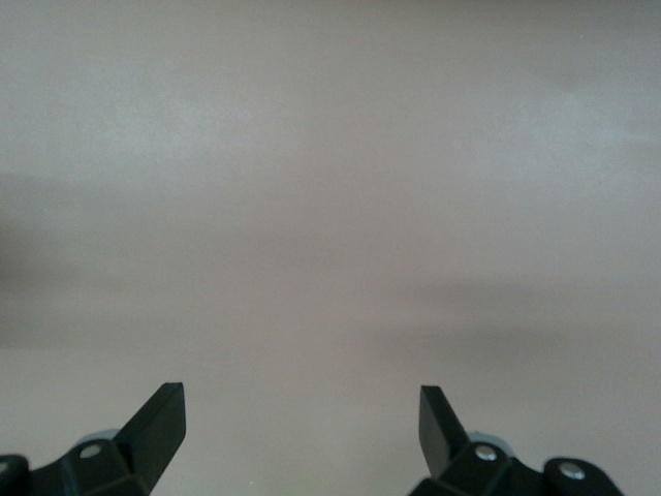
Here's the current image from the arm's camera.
foreground pick, the spot at (x=529, y=470) vs the spot at (x=549, y=343) = The spot at (x=529, y=470)
measured depth of the spot at (x=235, y=279) = 0.576 meters
camera depth of the spot at (x=280, y=481) = 0.630 meters
depth reading for the spot at (x=111, y=297) = 0.576 meters
distance camera to the spot at (x=271, y=33) = 0.524 meters
the spot at (x=93, y=401) depth = 0.601 meters
